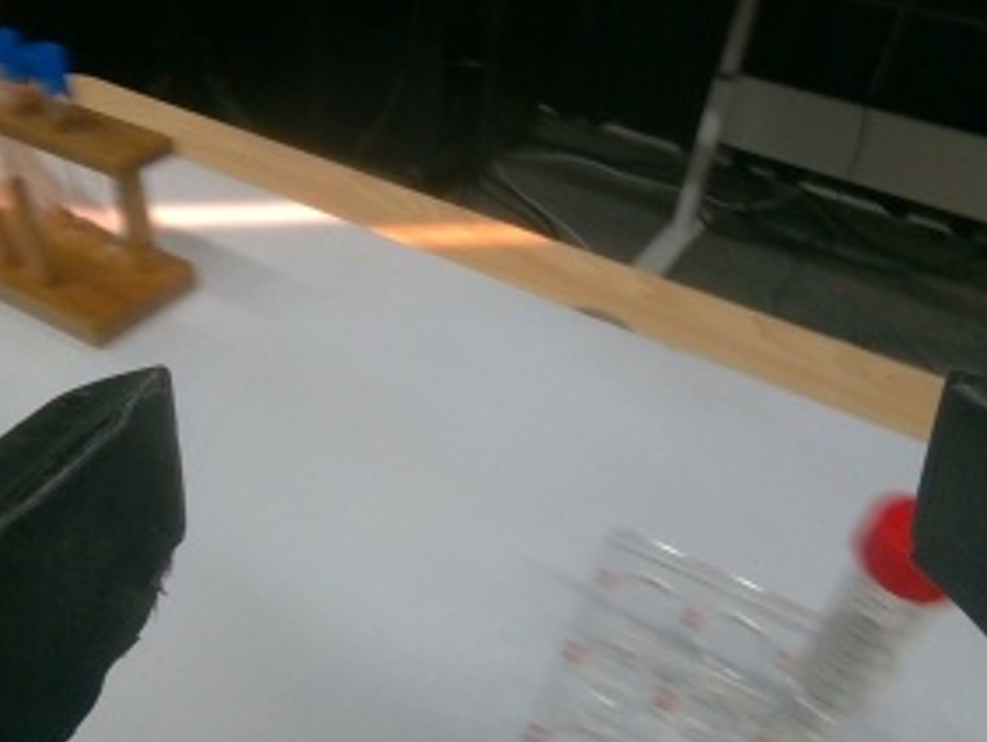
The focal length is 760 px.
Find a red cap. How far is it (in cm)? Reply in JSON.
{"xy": [883, 540], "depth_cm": 15.3}
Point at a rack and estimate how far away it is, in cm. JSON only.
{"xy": [89, 278], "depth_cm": 38.7}
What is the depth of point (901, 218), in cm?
196.5
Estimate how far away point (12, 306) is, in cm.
38.6
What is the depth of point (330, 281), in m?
0.43
